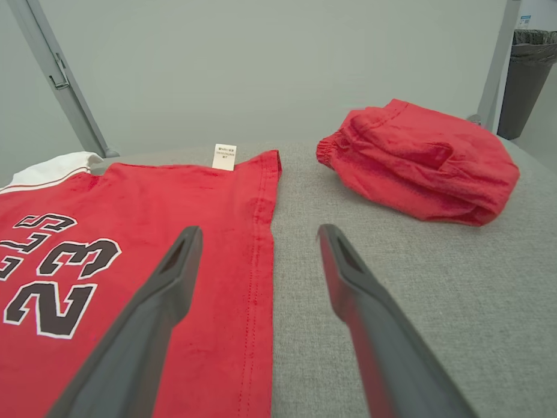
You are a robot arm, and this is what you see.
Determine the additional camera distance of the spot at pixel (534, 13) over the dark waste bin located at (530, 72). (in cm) 91.7
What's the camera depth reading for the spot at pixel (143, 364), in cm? 6.1
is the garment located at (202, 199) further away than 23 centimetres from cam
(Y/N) Y
